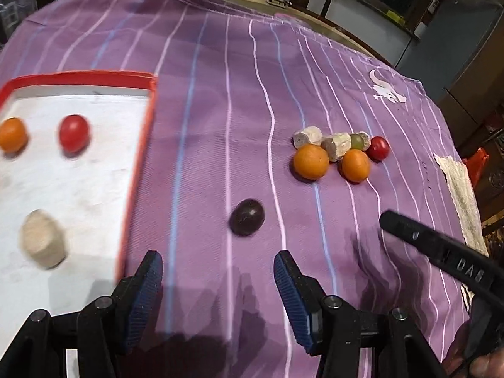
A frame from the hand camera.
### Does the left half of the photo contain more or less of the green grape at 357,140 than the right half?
less

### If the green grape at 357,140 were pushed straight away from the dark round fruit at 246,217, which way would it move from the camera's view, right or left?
right

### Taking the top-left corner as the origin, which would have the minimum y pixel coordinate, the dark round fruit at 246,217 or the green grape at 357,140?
the green grape

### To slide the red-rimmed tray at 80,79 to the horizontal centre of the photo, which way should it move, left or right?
right

